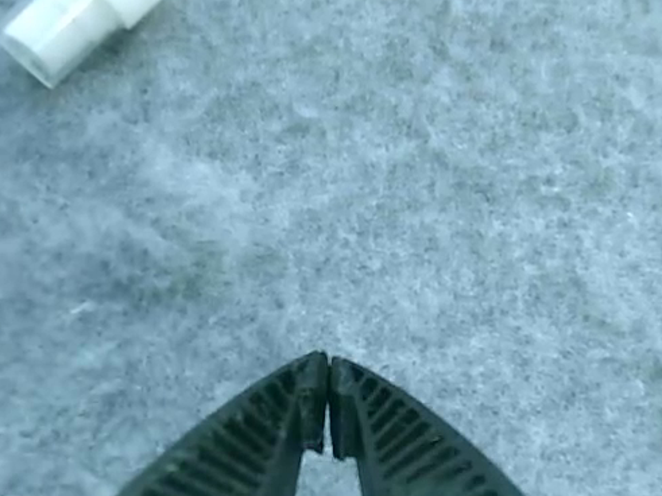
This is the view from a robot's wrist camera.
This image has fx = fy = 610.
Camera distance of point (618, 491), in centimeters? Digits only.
14.2
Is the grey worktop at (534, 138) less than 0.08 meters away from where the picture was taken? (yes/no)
no
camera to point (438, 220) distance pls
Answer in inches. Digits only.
6.1
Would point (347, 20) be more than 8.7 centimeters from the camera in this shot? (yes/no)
yes
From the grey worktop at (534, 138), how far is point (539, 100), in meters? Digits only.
0.011
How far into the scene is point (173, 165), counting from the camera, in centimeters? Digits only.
15.7
